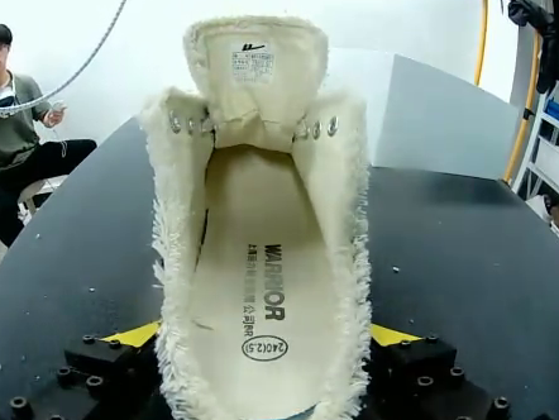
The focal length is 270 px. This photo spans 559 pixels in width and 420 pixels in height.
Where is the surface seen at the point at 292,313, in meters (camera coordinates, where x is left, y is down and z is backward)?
(-0.006, 0.045, -0.110)

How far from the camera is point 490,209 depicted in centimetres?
26.2

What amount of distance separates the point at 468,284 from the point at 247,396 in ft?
0.571

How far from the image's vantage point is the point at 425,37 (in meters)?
1.193

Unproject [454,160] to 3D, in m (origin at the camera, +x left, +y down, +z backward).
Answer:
(-0.258, -0.078, -0.326)

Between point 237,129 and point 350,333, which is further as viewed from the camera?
point 237,129

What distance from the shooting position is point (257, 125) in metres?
0.172

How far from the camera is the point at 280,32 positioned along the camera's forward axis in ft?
0.388

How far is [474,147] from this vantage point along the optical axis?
0.318 m

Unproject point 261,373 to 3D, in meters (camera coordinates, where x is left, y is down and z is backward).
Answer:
(0.006, 0.061, -0.085)

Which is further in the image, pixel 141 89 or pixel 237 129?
pixel 141 89

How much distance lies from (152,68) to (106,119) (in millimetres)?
426

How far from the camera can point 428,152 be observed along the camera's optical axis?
0.313 meters

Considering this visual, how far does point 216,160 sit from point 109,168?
6.99 inches

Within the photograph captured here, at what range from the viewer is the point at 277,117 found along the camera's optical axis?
16.4 cm

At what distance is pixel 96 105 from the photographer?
1243 mm

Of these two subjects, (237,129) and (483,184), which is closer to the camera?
(237,129)

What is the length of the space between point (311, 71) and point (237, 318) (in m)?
0.132

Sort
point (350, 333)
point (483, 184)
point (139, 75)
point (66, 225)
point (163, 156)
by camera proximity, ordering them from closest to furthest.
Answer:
point (350, 333)
point (163, 156)
point (66, 225)
point (483, 184)
point (139, 75)

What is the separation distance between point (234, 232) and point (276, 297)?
47mm

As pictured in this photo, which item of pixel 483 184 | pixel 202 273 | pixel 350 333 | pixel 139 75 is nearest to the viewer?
pixel 350 333

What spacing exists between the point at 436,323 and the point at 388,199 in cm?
14.1

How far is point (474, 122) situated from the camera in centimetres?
29.3
